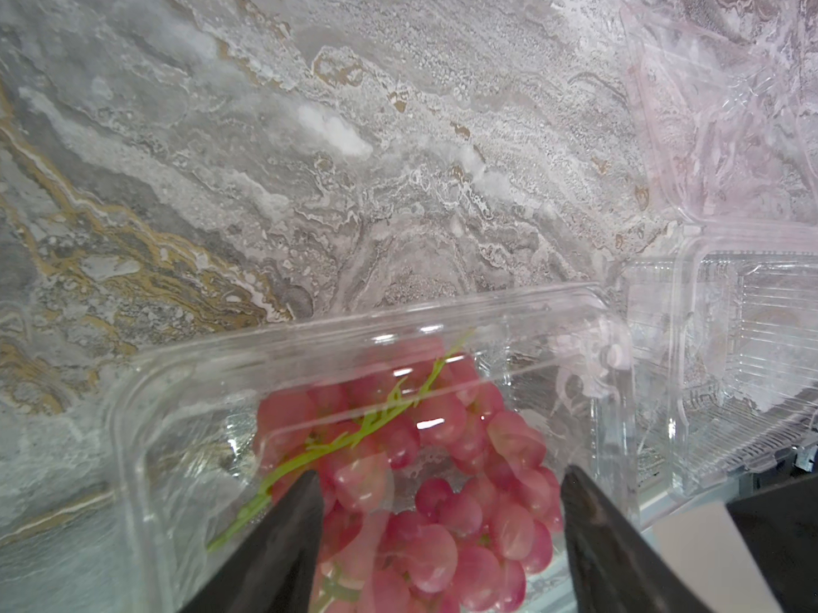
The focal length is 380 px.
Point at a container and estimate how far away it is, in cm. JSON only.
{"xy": [222, 407], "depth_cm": 14.9}
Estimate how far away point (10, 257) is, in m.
0.12
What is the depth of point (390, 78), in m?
0.17
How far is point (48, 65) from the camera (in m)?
0.12
